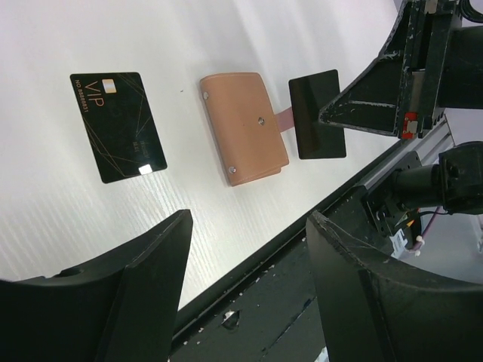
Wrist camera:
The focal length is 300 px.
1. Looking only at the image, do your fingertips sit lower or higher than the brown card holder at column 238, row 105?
In the image, the fingertips appear lower than the brown card holder at column 238, row 105.
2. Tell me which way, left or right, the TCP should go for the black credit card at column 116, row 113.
My answer: left.
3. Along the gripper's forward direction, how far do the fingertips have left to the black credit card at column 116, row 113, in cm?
Around 10.8 cm to go.
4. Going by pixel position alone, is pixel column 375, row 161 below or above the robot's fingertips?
Pixel column 375, row 161 appears above the robot's fingertips in the camera image.
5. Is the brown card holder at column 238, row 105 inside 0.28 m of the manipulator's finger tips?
Yes
